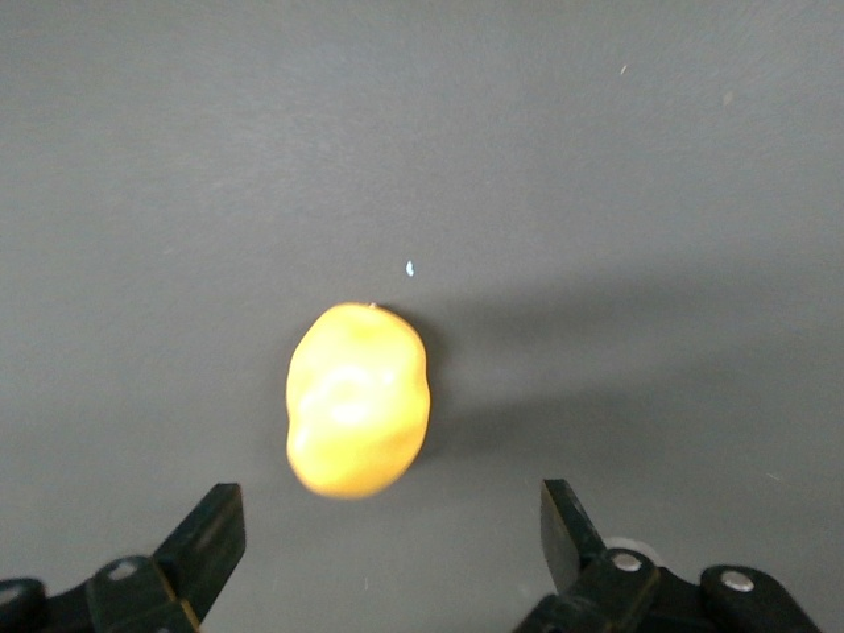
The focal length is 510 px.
**Question:** Would the potato make it through a 13 cm-wide passage? True or false?
**Answer:** True

